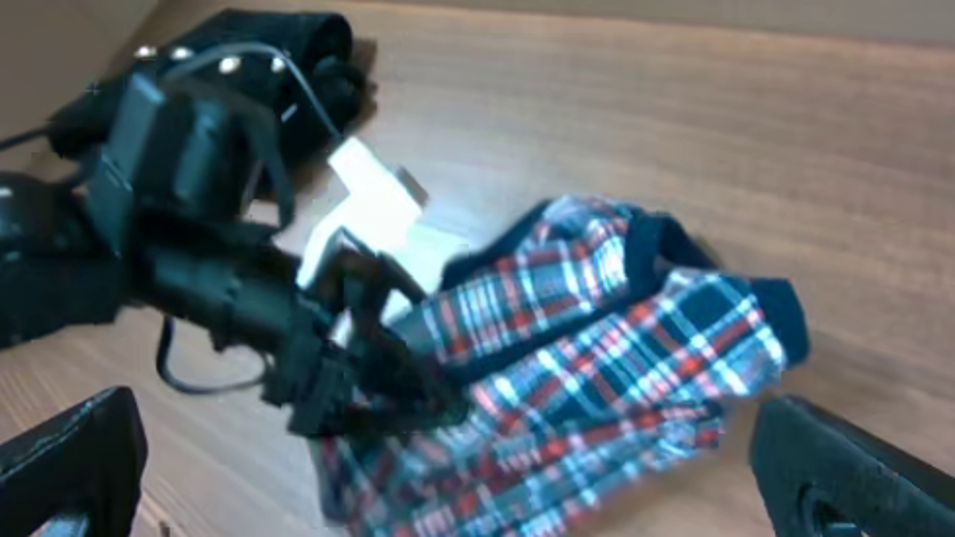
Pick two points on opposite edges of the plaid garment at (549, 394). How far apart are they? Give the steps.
Physical span ≈ 14.2 cm
Edges: (462, 281), (621, 487)
Apparent span = sqrt((621 - 462)^2 + (487 - 281)^2) = 260 px
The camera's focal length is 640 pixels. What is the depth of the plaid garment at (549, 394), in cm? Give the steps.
Distance = focal length * physical span / apparent span = 640 * 14.2 / 260 = 35.0 cm
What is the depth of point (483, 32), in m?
0.61
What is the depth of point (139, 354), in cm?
57.2
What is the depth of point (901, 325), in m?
0.35
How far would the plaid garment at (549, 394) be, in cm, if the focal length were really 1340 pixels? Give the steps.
Distance = focal length * physical span / apparent span = 1340 * 14.2 / 260 = 73.2 cm
